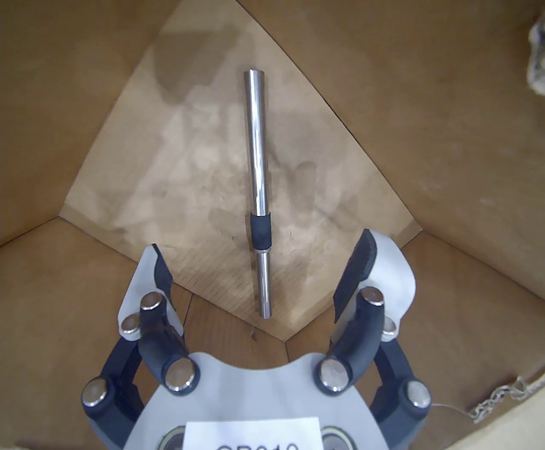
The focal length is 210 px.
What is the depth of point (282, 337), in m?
0.266
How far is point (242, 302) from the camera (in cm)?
23.3
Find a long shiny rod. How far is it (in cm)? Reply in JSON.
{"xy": [254, 79], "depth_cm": 13.5}
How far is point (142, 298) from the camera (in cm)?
8.7
